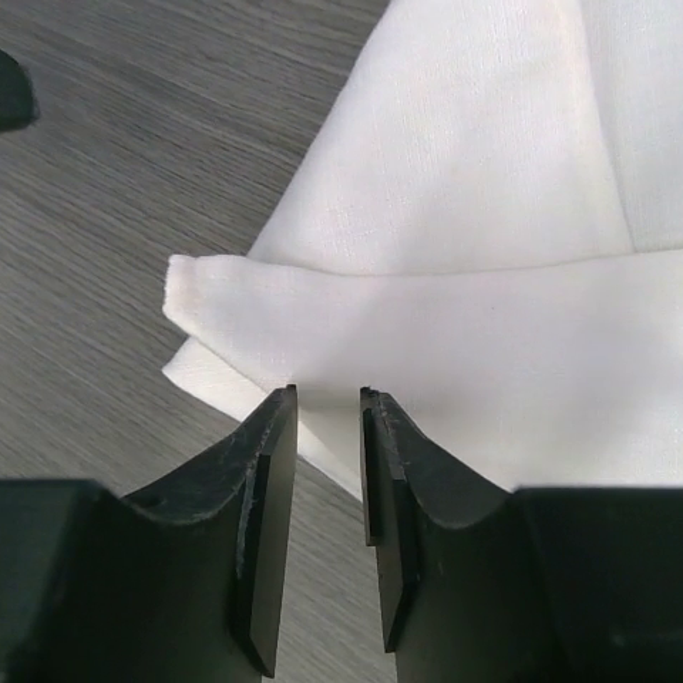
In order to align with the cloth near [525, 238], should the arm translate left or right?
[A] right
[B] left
[A]
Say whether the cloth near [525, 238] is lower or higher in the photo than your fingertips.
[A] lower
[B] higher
[B]
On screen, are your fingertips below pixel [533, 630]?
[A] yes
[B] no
[B]
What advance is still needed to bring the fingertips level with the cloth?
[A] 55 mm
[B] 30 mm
[A]
